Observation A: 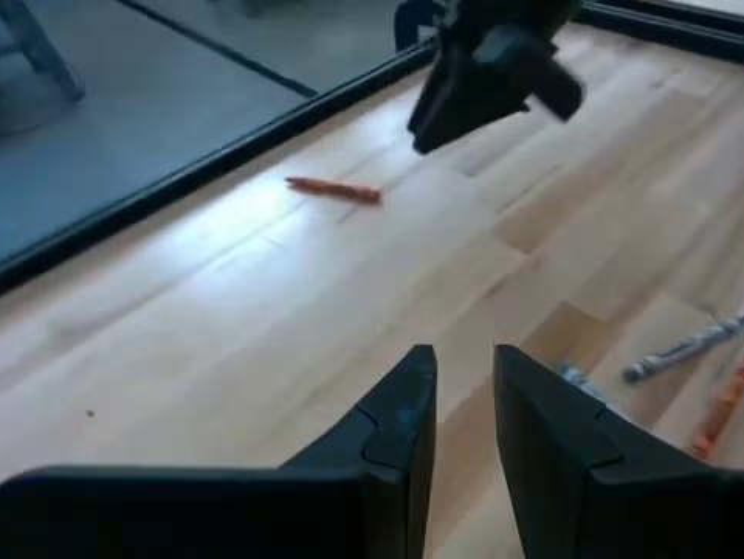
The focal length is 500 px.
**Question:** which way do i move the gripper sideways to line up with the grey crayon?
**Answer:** right

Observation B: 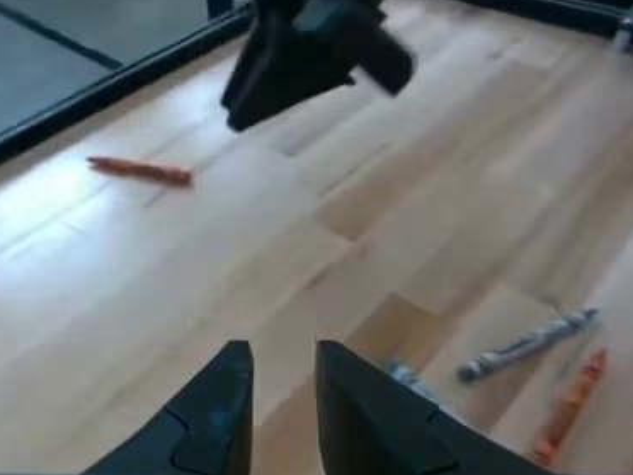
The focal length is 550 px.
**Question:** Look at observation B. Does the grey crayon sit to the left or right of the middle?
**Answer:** right

